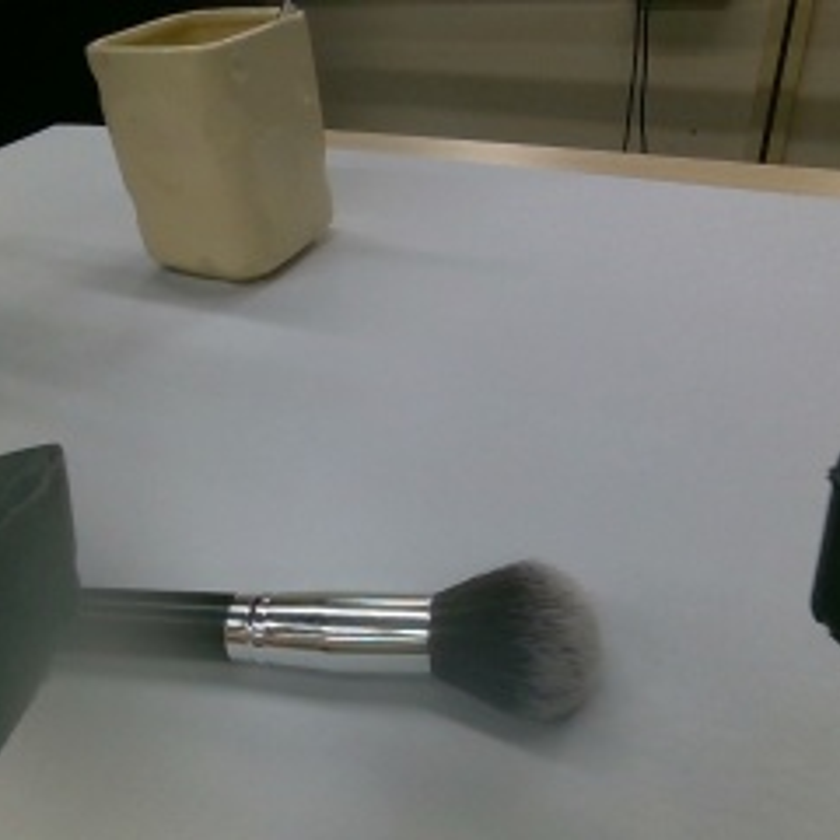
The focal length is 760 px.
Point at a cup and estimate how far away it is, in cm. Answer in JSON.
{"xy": [208, 78], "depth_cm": 30.8}
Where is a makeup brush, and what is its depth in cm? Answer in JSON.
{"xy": [495, 635], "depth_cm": 16.8}
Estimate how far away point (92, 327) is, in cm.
35.4
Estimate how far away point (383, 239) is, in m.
0.396
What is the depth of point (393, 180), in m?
0.462
